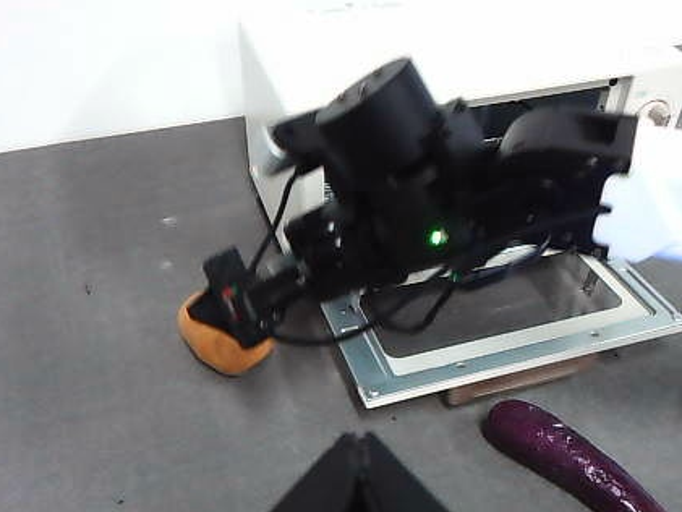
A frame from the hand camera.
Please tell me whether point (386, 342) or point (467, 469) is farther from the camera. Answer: point (386, 342)
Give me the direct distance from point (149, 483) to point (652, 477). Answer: 14.9 inches
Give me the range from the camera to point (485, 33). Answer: 26.1 inches
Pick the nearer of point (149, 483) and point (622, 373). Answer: point (149, 483)
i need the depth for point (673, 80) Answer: 24.8 inches
